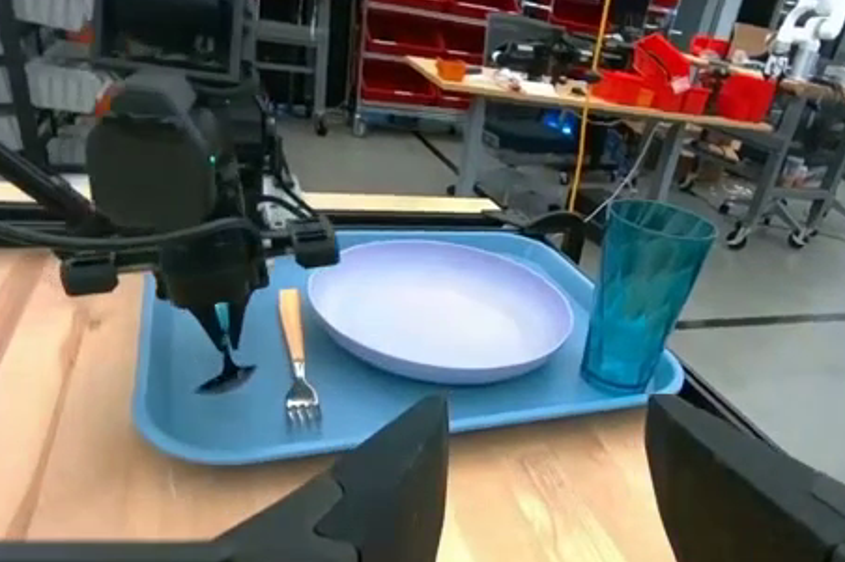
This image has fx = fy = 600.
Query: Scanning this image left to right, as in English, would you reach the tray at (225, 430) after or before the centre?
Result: Before.
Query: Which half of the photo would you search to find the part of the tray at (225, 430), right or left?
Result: Left.
